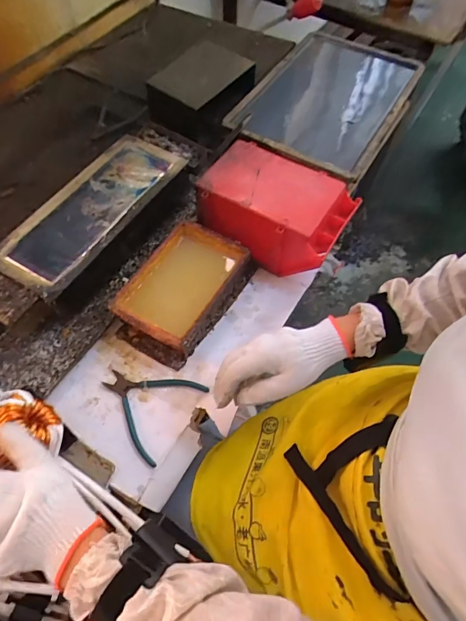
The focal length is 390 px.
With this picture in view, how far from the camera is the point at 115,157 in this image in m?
0.687

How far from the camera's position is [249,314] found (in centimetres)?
63.3

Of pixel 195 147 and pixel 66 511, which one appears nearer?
pixel 66 511

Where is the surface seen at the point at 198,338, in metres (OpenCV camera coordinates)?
(-0.053, 0.044, 0.598)

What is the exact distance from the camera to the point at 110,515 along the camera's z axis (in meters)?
0.459

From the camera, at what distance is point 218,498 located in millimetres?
555

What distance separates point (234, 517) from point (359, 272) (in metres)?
1.425

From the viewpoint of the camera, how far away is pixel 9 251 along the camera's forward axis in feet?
1.952

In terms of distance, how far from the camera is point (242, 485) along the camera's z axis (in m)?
0.563

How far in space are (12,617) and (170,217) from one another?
2.050 ft

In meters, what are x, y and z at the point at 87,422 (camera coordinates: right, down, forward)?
(-0.204, 0.158, 0.545)

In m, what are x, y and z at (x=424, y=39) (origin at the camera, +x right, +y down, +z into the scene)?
(0.575, -0.815, 1.163)

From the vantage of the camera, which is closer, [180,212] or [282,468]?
[282,468]

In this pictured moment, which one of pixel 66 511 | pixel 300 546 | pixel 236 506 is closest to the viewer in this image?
pixel 66 511

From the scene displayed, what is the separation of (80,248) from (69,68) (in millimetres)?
723

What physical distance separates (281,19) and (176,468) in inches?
64.49

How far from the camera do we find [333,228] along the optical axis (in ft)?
2.146

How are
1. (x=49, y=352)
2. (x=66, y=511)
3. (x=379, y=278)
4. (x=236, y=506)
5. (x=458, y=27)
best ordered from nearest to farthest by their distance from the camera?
(x=66, y=511) < (x=236, y=506) < (x=49, y=352) < (x=458, y=27) < (x=379, y=278)

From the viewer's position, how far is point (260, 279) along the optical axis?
66.9cm

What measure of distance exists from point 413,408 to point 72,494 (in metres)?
0.301

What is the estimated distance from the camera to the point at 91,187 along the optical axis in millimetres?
660

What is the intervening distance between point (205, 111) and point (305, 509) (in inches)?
33.20

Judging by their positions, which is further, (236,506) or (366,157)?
(366,157)
